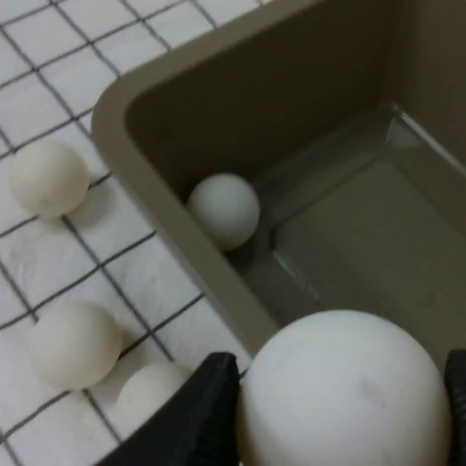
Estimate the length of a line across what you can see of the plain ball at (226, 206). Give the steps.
Physical size ≈ 4.0 cm
Edge pixels: (204, 178), (250, 237)
Apparent size = √((250 − 204)² + (237 − 178)²) = 75 px
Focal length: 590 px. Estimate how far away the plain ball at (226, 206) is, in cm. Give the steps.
Distance = focal length × physical size ÷ apparent size = 590 × 4.0 ÷ 75 = 31.5 cm
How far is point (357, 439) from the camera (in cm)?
9.3
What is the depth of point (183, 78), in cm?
26.9
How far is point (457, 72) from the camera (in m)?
0.357
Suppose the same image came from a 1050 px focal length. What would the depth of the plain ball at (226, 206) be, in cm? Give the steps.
Distance = focal length × physical size ÷ apparent size = 1050 × 4.0 ÷ 75 = 56.0 cm
